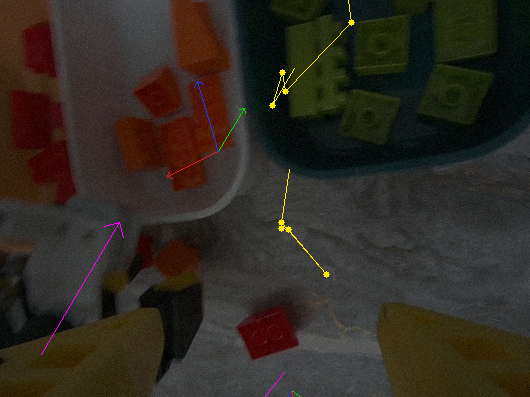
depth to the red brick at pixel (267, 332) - 0.269 metres
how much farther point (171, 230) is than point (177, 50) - 0.063 metres
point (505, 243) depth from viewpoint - 0.218 metres
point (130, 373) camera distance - 0.075 metres
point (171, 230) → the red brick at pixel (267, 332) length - 0.138 metres
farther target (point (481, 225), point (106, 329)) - Point (481, 225)
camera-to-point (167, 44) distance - 0.302 metres
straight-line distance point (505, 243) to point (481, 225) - 0.018 metres
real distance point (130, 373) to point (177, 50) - 0.252 metres
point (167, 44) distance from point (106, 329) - 0.292 metres
